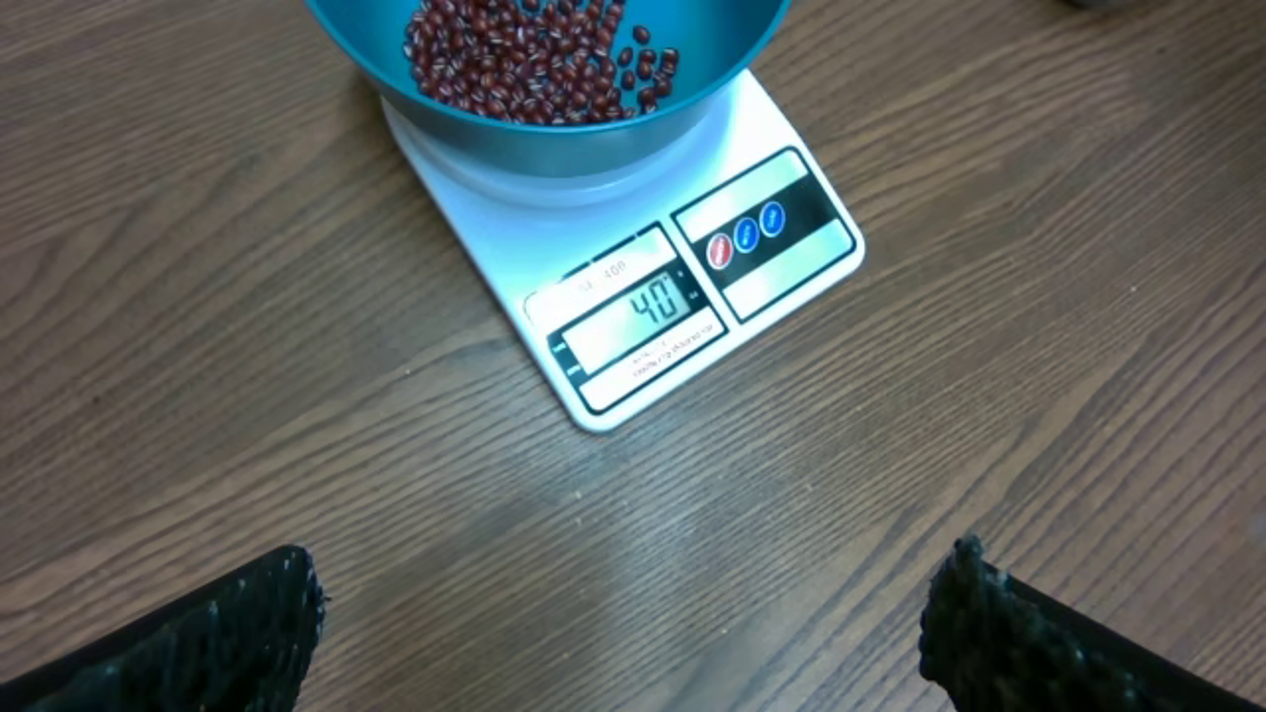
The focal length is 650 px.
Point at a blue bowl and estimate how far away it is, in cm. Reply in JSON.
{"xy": [719, 30], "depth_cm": 25.7}
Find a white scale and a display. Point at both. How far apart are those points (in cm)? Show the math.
White scale: at (647, 260), depth ≈ 26.8 cm
Display: at (647, 307), depth ≈ 26.5 cm
Offset across the image ≈ 2.0 cm
Depth offset = 26.8 - 26.5 = 0.3 cm
Distance = √(offset across the image² + depth offset²) = √(2.0² + 0.3²) = 2.0 cm
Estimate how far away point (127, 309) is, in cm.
26.2
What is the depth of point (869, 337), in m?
0.293
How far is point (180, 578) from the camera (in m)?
0.241
